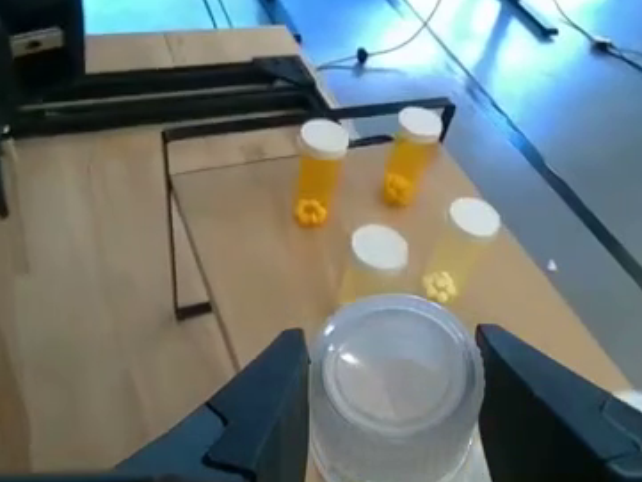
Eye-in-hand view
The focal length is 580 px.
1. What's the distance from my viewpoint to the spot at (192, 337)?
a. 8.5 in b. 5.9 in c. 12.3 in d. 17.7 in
d
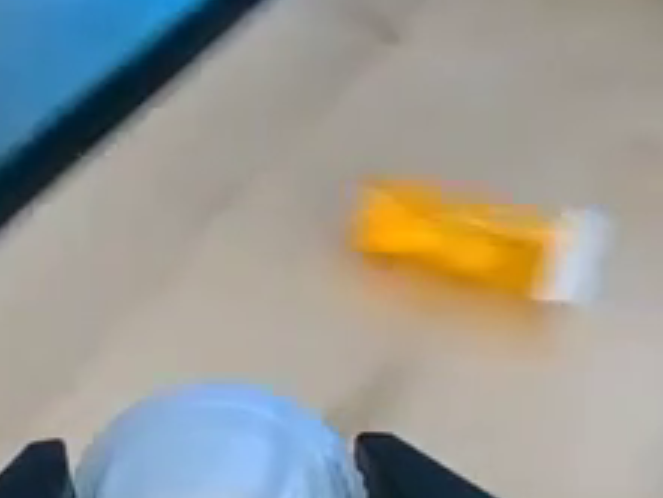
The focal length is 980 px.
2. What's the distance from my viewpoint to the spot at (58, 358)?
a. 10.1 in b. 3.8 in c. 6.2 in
a
